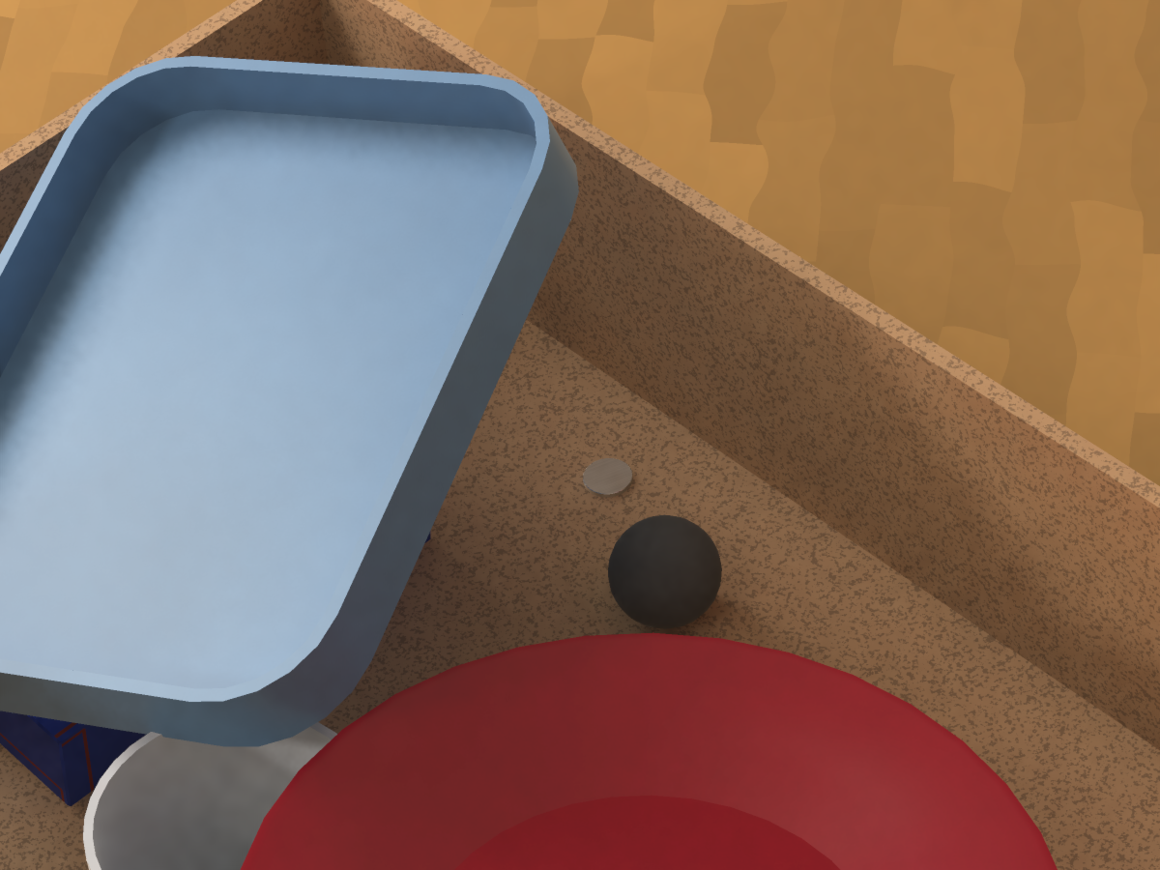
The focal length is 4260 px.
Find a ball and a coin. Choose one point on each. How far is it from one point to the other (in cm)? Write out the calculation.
Ball: at (664, 571), depth ~ 147.0 cm
Coin: at (607, 478), depth ~ 154.8 cm
Offset in the image plane ~ 3.7 cm
Depth offset = 154.8 - 147.0 = 7.8 cm
Total distance = sqrt(offset in the image plane**2 + depth offset**2) = sqrt(3.7**2 + 7.8**2) = 8.6 cm
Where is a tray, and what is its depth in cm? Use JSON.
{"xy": [251, 378], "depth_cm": 142.7}
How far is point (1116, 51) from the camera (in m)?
1.699
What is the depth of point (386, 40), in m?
1.571
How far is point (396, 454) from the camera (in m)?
1.382
